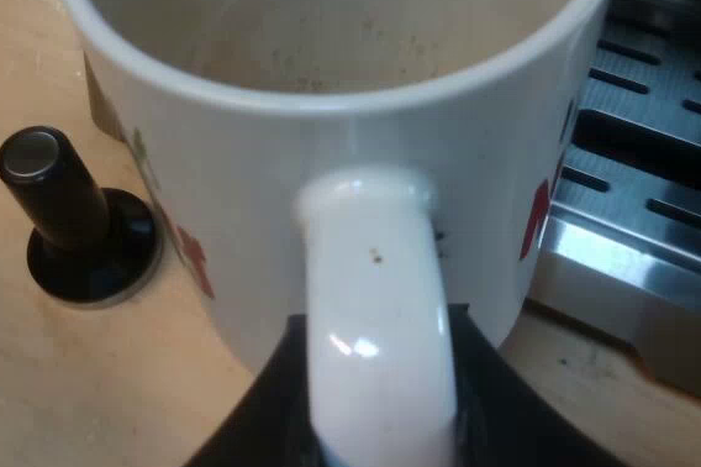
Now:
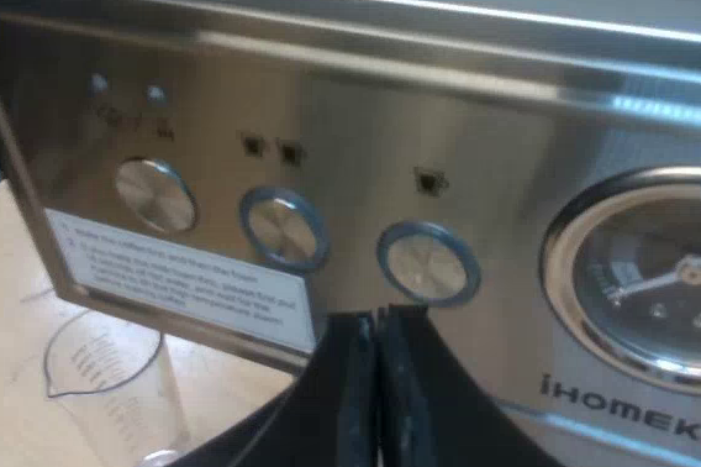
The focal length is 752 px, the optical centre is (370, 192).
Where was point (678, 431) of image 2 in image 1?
out of view
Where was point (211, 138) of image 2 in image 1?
out of view
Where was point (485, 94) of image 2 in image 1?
out of view
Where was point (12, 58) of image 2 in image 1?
out of view
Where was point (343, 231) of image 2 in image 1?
out of view
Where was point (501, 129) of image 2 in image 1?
out of view
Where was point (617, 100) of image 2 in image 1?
out of view
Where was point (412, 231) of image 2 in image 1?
out of view
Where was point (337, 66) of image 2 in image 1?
out of view
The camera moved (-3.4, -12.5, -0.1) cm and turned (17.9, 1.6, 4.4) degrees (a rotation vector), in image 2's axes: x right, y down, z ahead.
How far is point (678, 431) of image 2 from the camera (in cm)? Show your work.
Match in image 1: out of view, so can't triangulate
Estimated depth ≈ 13.6 cm
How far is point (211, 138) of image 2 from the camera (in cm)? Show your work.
Match in image 1: out of view, so can't triangulate
Estimated depth ≈ 14.3 cm
